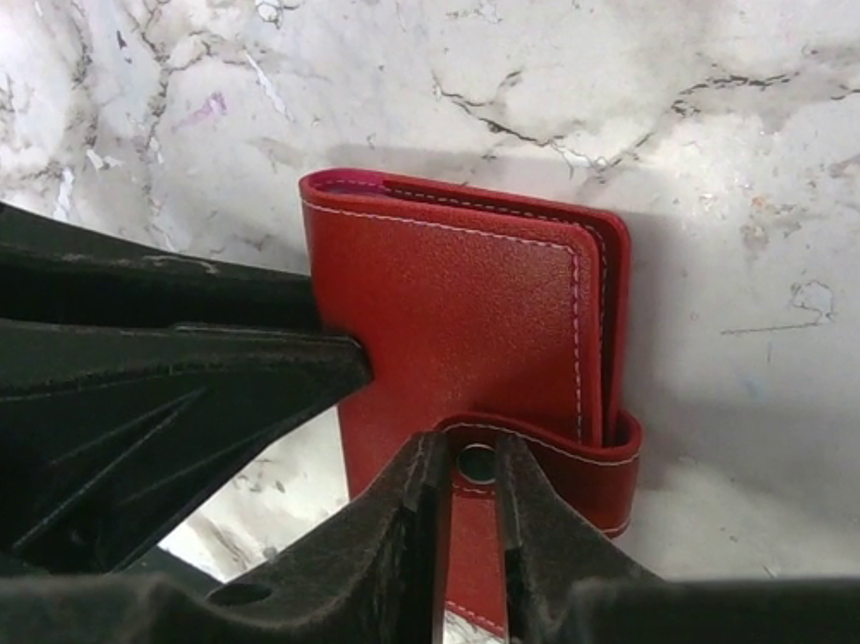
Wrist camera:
Q1. Follow the gripper's pointing line: does it get within 10mm of the red card holder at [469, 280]? Answer yes or no.
A1. No.

Q2. Distance of the red card holder from the lens? No need to be exact. Tell me briefly.
A2. Maybe 146mm.

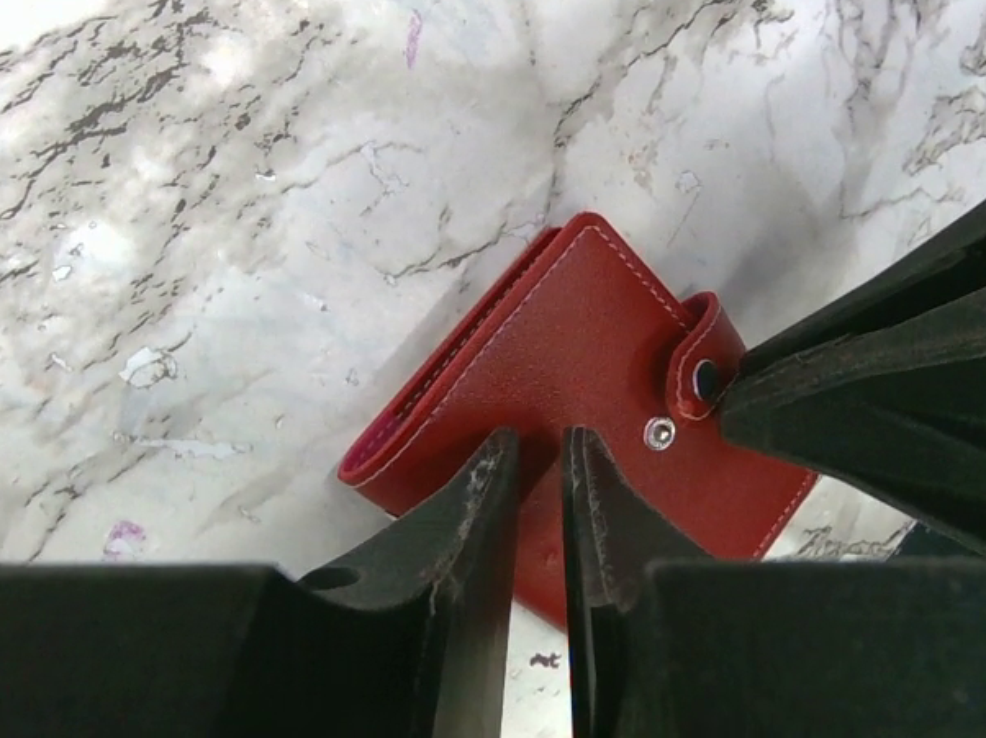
Q3. Distance of the red card holder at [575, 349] from the lens? No need to be exact. Tell me briefly.
A3. Maybe 162mm.

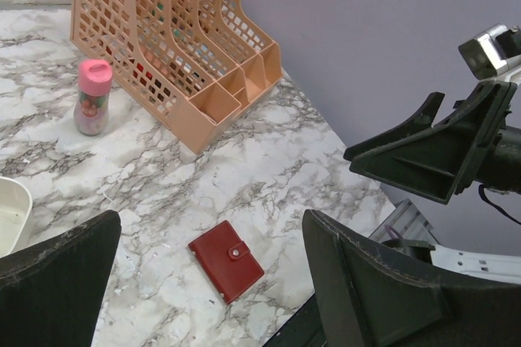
Q4. Distance of the red card holder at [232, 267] from the lens? No need to be exact. Tell me briefly.
A4. Maybe 470mm.

